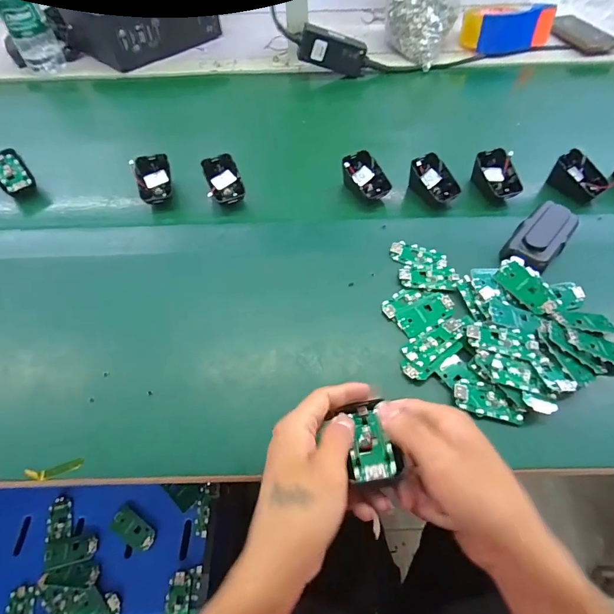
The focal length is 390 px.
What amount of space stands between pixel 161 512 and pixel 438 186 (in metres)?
0.56

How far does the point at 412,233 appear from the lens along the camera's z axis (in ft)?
1.56

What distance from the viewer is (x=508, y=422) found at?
1.161 feet

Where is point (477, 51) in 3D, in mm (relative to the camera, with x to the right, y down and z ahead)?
(324, -486, 742)

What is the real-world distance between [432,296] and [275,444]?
24.5cm

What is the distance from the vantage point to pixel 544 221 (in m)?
0.45

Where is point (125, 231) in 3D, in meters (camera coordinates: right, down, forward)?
(-0.230, -0.095, 0.495)

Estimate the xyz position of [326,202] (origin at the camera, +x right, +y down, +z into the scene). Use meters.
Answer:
(0.026, -0.141, 0.525)

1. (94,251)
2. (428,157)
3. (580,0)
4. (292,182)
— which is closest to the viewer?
(94,251)

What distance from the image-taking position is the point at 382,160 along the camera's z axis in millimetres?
782

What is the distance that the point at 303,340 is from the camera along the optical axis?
0.40m

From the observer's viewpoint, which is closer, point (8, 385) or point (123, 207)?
point (8, 385)

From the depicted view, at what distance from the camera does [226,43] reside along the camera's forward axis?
2.578 feet

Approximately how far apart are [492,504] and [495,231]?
33.6 cm

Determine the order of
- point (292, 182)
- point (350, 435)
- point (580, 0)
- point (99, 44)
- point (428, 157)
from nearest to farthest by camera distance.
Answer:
point (350, 435) → point (428, 157) → point (292, 182) → point (99, 44) → point (580, 0)

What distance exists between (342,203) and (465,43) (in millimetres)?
501

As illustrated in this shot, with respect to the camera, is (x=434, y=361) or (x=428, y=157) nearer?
(x=434, y=361)

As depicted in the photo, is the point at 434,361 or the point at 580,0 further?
the point at 580,0

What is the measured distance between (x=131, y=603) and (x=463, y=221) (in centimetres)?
61.5

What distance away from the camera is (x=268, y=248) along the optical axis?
1.574ft

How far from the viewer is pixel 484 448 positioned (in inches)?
9.89

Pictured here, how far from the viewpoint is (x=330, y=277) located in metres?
0.45

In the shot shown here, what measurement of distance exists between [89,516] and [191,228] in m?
0.41
